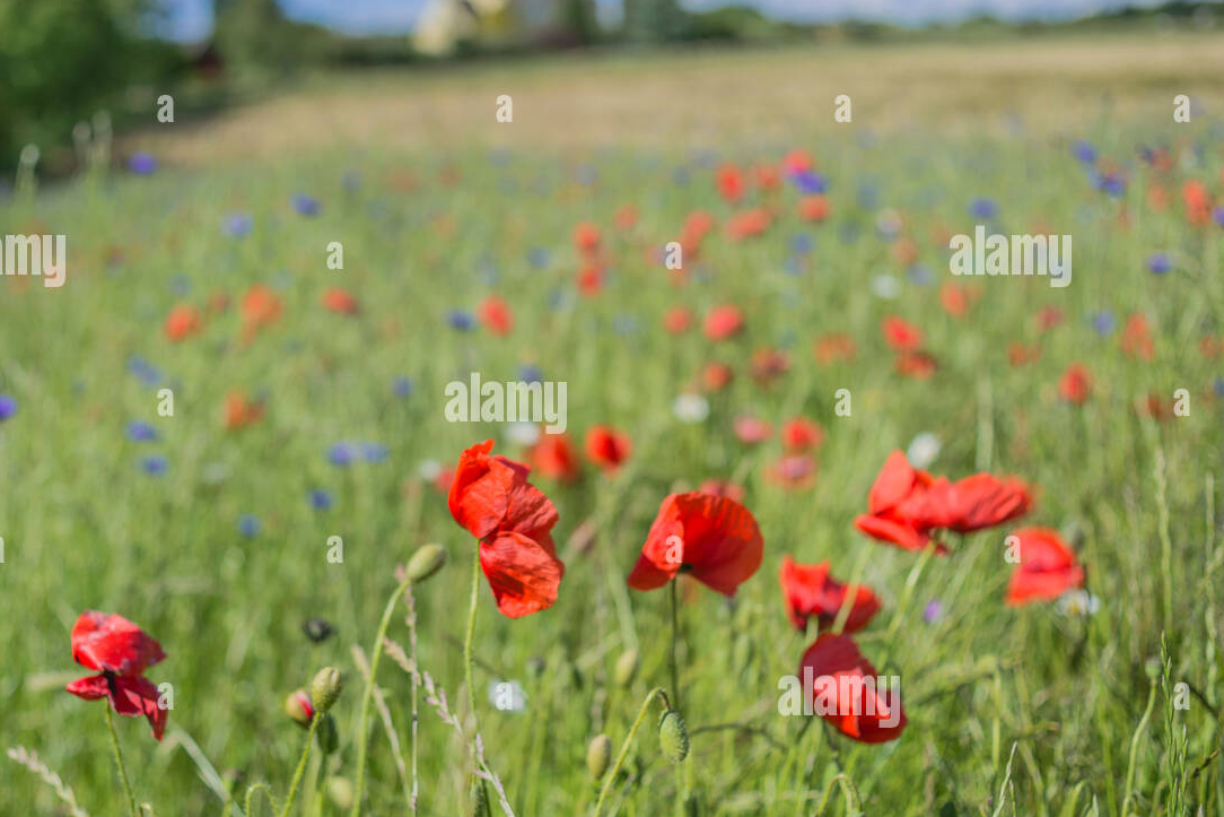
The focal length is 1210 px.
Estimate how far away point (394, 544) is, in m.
0.76
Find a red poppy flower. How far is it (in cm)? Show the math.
Position in the image: (936, 503)
Opposite edges: (854, 521), (1030, 498)
Apparent size = sqrt((1030 - 854)^2 + (521 - 498)^2) = 177 px
Physical size: about 8.5 cm
Depth = focal length * physical size / apparent size = 1210 * 8.5 / 177 = 58.1 cm
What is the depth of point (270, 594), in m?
0.74
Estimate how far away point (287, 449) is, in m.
0.84
